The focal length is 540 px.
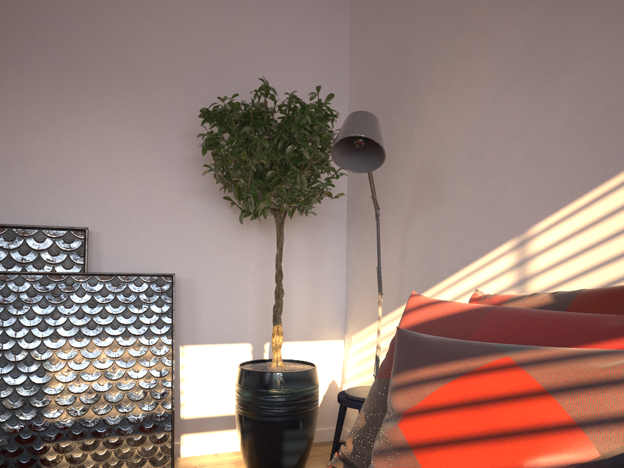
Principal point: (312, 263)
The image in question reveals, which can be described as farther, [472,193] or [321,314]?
[321,314]

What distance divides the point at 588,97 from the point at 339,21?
6.75 ft

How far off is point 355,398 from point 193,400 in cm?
111

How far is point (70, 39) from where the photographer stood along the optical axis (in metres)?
2.81

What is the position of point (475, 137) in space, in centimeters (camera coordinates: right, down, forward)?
(68, -52, 224)

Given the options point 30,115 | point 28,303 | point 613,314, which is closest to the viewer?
point 613,314

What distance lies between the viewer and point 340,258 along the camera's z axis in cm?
337

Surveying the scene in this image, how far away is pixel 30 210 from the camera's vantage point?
8.95 ft

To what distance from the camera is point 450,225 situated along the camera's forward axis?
2388 mm

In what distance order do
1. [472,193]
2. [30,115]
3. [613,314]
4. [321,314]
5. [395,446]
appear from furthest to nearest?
1. [321,314]
2. [30,115]
3. [472,193]
4. [613,314]
5. [395,446]

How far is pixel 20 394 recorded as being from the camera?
2497 millimetres

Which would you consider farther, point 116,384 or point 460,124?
point 116,384

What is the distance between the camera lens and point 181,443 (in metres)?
2.98

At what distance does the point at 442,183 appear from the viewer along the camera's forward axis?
245cm

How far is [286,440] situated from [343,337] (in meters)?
0.90

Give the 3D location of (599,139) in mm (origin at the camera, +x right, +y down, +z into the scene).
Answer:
(898, -389, 1687)

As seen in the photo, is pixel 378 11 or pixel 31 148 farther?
pixel 378 11

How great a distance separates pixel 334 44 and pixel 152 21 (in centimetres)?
109

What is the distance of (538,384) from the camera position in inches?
40.9

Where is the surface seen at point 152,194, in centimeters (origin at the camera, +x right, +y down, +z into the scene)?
(-88, -38, 295)

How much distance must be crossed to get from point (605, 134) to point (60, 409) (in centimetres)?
252

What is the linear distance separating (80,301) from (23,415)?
57 centimetres

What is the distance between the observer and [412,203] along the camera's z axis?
2.68 metres
